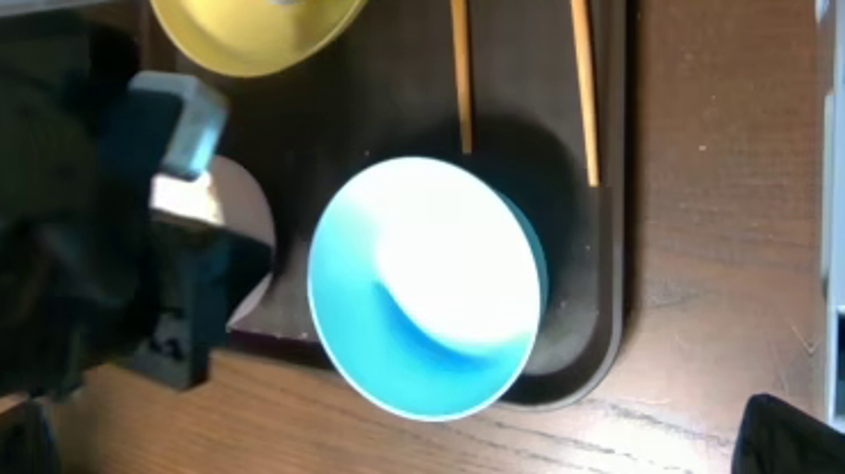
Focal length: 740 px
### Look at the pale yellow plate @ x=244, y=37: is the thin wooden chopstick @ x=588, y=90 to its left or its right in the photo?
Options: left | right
right

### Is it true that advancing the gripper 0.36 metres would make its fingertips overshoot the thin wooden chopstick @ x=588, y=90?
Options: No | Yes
Yes

